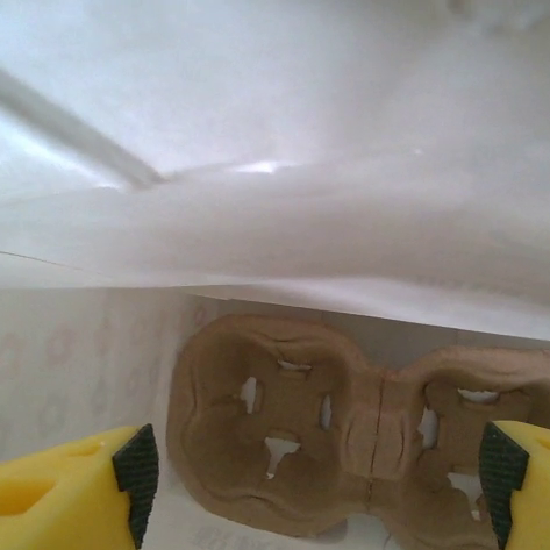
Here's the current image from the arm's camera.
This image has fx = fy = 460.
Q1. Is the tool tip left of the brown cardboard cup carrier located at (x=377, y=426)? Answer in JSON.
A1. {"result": true}

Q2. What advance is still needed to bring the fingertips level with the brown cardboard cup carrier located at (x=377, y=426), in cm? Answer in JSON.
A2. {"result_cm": 11.3}

